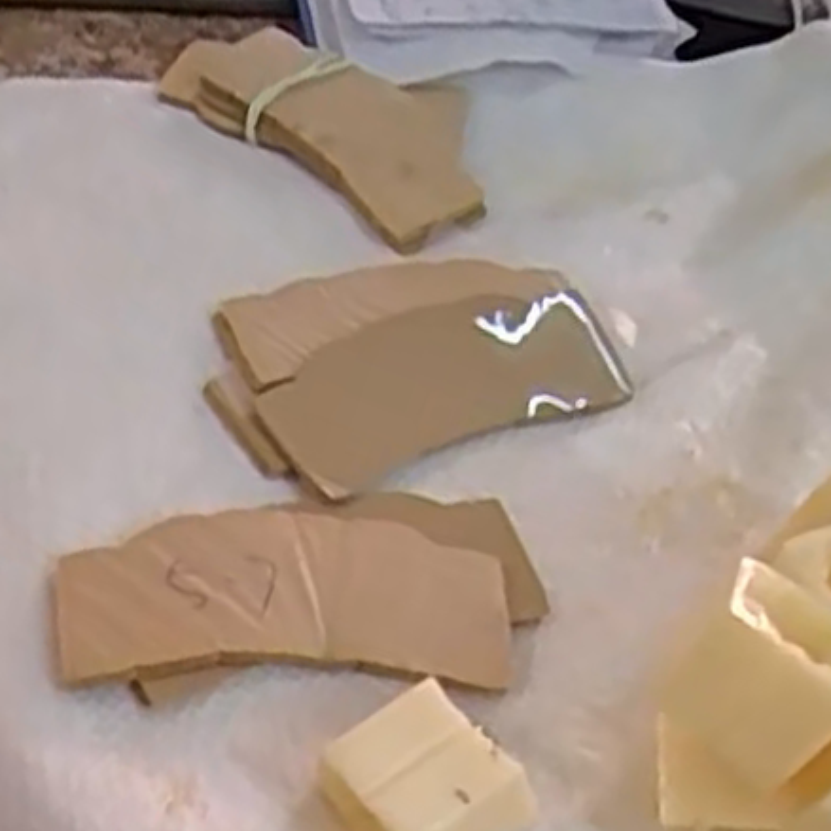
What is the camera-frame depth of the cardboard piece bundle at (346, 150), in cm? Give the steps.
Edges: (196, 40), (472, 220)
Actual span parallel to the image plane ~ 11.9 cm
Apparent span = sqrt((472 - 196)**2 + (220 - 40)**2) = 330 px
Focal length ~ 1320 px
Distance = focal length * actual span / apparent span = 1320 * 11.9 / 330 = 47.6 cm
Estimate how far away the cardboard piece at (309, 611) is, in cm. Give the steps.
Edges: (49, 594), (506, 602)
Actual span parallel to the image plane ~ 11.6 cm
Apparent span = sqrt((506 - 49)**2 + (602 - 594)**2) = 457 px
Distance = focal length * actual span / apparent span = 1320 * 11.6 / 457 = 33.5 cm
